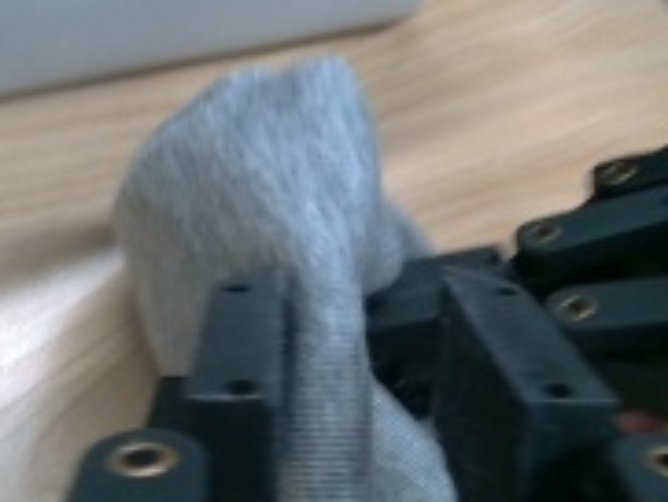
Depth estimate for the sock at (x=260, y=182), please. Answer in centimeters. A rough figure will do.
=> 9
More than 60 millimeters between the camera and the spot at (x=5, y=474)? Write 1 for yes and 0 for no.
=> 1
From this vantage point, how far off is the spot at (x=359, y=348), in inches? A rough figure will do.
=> 4
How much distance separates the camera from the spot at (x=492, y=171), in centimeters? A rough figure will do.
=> 24
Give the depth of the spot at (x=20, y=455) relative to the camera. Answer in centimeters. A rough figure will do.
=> 12
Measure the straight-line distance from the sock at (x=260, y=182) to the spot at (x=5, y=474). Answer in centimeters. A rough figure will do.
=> 6
